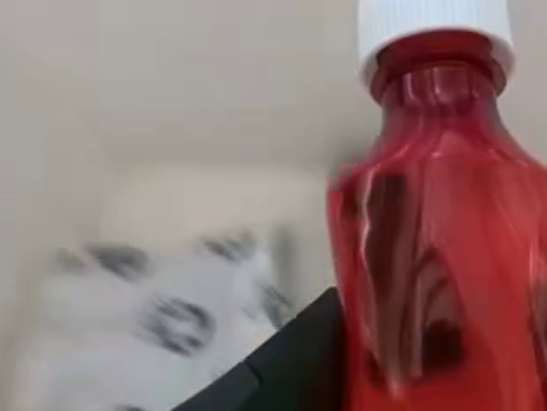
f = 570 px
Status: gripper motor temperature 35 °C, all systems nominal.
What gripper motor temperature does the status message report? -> 35 °C
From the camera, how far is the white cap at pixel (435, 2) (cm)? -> 8.4 cm from the camera.
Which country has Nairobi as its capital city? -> Nairobi is the capital city of Kenya.
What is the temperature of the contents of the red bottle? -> The temperature of the contents cannot be determined from the photo.
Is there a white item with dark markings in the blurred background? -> Yes, a white item with dark markings is visible in the blurred background.
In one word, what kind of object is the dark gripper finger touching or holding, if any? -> Bottle
